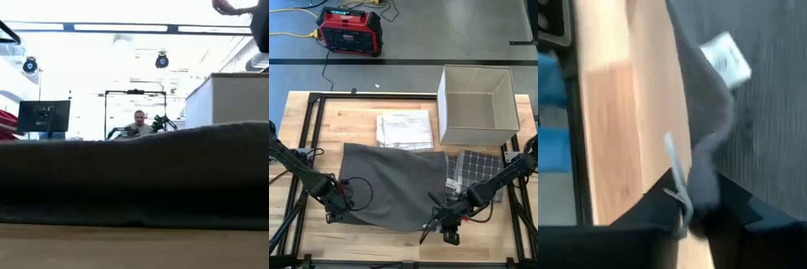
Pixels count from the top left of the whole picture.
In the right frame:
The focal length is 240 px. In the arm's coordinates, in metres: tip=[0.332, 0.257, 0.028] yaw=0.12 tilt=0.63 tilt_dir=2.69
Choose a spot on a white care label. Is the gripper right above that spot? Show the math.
White care label: pixel (726, 60)
Going straight down, the gripper lands at: (718, 166)
Offset right in the image ≈ 0.004 m
Offset up in the image ≈ 0.059 m
Image right, in the arm's axes = (cos(yaw), sin(yaw)) = (cos(0.12), sin(0.12)) = (0.993, 0.120)
Image up, in the arm's axes = (-sin(yaw), cos(yaw)) = (-0.120, 0.993)
Move = offset right · image right + offset up · image up = 0.004 · (0.993, 0.120) + 0.059 · (-0.120, 0.993) = (-0.003, 0.059) m
Goal = tip + move = (0.332, 0.257) + (-0.003, 0.059) = (0.329, 0.316) m
Distance to move = √((-0.003)² + 0.059²) = 0.059 m
Lined up (within 0.02 m)? 0.059 ≥ 0.02, so no
